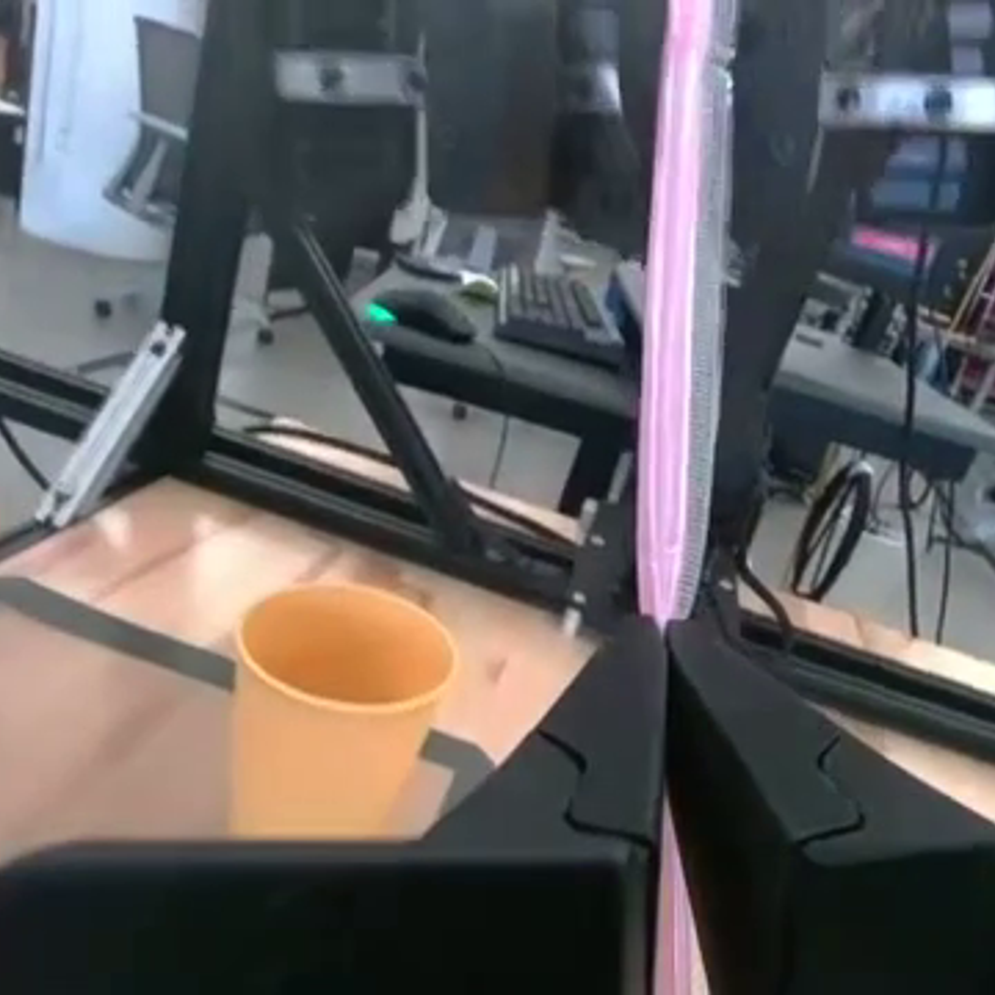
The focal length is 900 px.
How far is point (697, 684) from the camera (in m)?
0.086
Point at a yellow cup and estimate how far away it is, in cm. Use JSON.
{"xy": [344, 650], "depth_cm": 36.1}
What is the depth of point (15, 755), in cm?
37.0
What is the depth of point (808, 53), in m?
0.203
